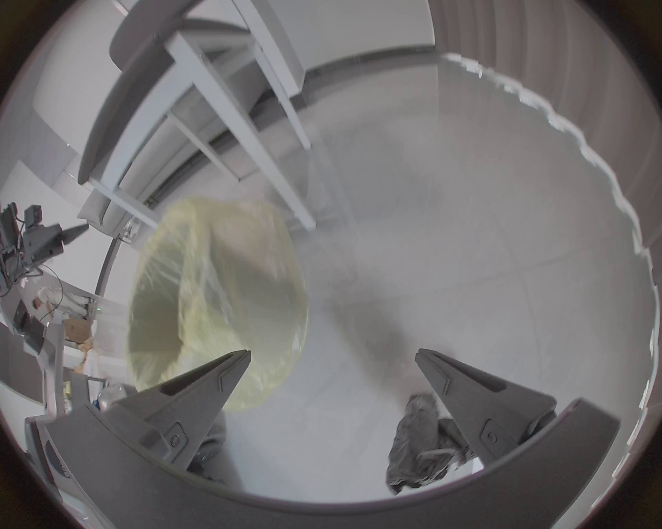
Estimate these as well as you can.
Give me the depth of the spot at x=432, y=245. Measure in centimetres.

~31.0 cm

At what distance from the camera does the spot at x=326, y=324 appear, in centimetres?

~32.3 cm

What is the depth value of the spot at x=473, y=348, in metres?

~0.222 m

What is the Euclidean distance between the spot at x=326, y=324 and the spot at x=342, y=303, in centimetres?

~4.9 cm

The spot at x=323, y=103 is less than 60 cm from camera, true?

nope

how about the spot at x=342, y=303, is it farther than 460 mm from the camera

nope

